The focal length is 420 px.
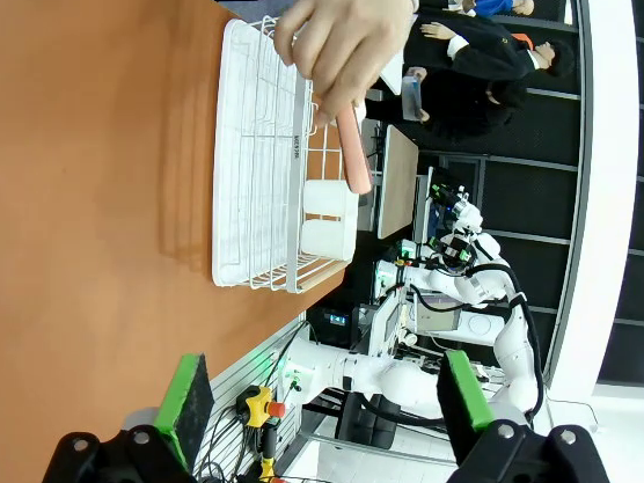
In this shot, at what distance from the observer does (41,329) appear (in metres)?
0.341

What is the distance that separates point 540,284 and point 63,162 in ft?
16.848

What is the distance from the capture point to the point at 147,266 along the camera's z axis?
0.491 m

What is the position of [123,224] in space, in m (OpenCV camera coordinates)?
(-0.227, -0.020, 0.445)

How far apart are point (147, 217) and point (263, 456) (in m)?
0.846

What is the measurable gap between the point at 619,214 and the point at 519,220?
1224 millimetres

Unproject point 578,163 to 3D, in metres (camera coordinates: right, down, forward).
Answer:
(2.969, -0.905, 4.187)

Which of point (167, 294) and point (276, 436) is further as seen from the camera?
point (276, 436)

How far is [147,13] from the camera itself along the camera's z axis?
1.371 ft

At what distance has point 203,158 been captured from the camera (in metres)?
0.574

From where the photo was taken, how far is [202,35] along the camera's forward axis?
1.712ft

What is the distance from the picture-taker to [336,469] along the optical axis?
2989mm

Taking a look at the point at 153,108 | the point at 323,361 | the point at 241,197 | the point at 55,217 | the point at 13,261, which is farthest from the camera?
the point at 323,361

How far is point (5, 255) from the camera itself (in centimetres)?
29.9

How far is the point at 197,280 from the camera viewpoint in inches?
23.50

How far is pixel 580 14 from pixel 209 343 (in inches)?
209.95

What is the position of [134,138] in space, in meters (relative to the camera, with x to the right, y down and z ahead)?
(-0.216, -0.119, 0.443)

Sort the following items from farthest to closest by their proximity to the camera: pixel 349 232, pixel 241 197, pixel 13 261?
pixel 349 232 → pixel 241 197 → pixel 13 261

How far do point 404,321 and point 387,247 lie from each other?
913 mm

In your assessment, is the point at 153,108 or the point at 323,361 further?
the point at 323,361

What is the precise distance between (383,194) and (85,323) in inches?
71.98

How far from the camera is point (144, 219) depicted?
1.567 ft

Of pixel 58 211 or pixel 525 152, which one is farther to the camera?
pixel 525 152
